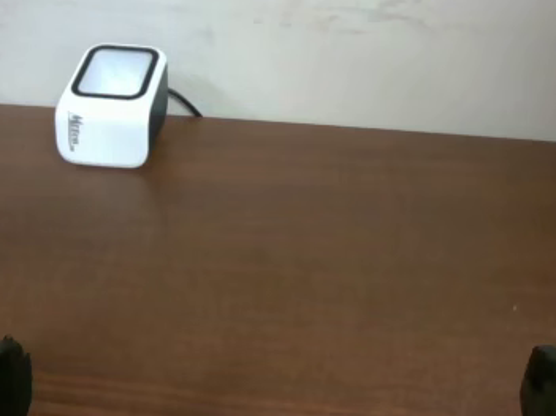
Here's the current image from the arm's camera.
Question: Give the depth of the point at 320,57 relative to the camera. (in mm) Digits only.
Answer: 587

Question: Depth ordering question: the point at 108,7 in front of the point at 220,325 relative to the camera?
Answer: No

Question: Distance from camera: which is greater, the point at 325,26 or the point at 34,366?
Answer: point at 325,26

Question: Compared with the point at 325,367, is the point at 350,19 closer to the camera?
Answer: No

